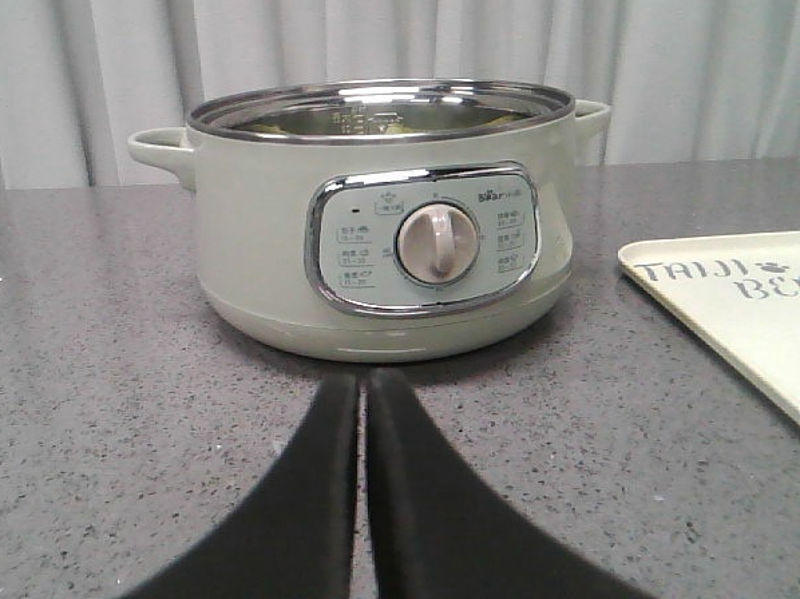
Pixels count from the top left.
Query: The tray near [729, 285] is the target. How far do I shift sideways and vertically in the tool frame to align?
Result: Right: 25.6 cm, down: 11.3 cm
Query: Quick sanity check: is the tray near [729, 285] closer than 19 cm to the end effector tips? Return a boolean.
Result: False
